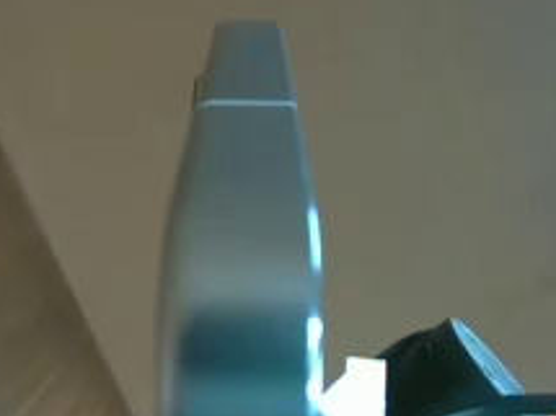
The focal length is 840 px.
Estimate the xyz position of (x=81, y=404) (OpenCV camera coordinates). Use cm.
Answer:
(-19.4, 19.3, 80.6)

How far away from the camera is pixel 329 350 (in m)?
0.88

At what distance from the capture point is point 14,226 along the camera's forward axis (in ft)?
2.70

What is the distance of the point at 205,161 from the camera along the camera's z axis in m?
0.07

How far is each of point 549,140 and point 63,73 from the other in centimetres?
48.3

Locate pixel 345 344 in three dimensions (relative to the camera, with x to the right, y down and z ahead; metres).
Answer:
(0.069, 0.144, 0.875)

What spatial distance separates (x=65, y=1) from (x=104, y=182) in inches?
7.29

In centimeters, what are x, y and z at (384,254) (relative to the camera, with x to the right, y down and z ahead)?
(10.5, 4.8, 84.9)

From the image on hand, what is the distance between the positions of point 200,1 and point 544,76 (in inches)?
13.14

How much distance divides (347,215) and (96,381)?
0.31m

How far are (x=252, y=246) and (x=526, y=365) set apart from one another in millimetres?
855

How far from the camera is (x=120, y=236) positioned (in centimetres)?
88.2

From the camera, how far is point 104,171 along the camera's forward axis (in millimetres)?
869

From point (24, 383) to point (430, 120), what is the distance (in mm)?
449

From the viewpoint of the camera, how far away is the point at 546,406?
26.6cm

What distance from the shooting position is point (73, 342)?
2.773ft

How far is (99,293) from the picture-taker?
2.946 ft

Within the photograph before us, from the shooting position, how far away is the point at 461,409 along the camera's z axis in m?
0.27
